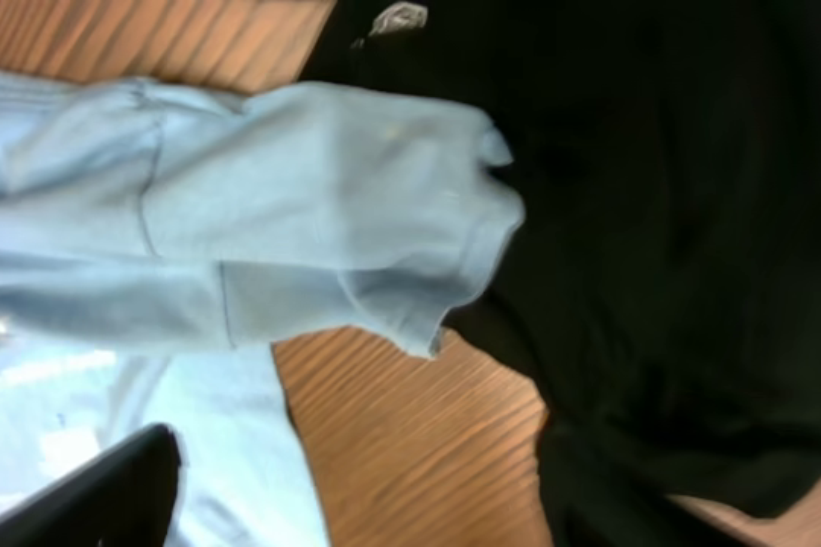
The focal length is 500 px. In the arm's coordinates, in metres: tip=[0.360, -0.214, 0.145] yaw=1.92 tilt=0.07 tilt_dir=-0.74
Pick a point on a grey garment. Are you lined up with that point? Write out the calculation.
Grey garment: at (140, 215)
Spot straight below the gripper: (377, 223)
Offset right in the image ~ -0.107 m
Offset up in the image ~ -0.002 m
Image right, in the arm's axes = (cos(yaw), sin(yaw)) = (cos(1.92), sin(1.92)) = (-0.342, 0.940)
Image up, in the arm's axes = (-sin(yaw), cos(yaw)) = (-0.940, -0.342)
Move = offset right * image right + offset up * image up = -0.107 * (-0.342, 0.940) + (-0.002) * (-0.940, -0.342) = (0.038, -0.100) m
Goal = tip + move = (0.360, -0.214) + (0.038, -0.100) = (0.398, -0.314) m
Length of the move = sqrt(0.038**2 + (-0.100)**2) = 0.107 m
Lined up (within 0.02 m)? 0.107 >= 0.02, so no
